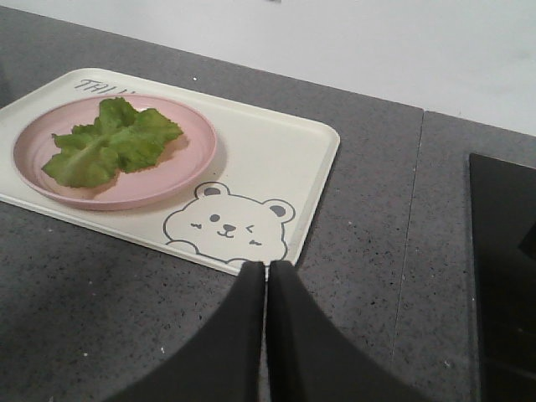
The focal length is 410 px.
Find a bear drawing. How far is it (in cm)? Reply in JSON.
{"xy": [224, 226], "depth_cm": 38.7}
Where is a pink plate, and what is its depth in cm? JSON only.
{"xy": [187, 157], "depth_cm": 45.9}
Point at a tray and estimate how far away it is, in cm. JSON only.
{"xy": [248, 209], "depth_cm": 41.0}
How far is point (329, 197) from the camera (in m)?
0.443
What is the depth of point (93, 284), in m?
0.325
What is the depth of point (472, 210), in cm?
44.8
